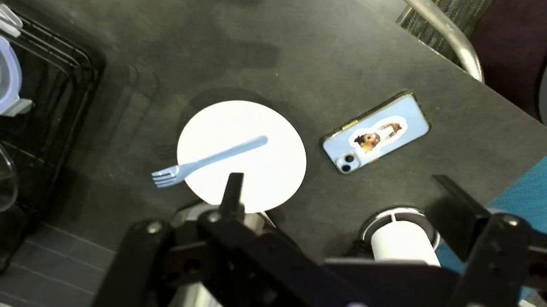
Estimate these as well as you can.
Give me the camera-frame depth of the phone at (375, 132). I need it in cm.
52.2 cm

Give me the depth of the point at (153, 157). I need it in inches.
23.1 in

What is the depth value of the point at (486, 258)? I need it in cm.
9.0 cm

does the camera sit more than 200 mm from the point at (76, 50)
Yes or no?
Yes

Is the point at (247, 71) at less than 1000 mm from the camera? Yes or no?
Yes

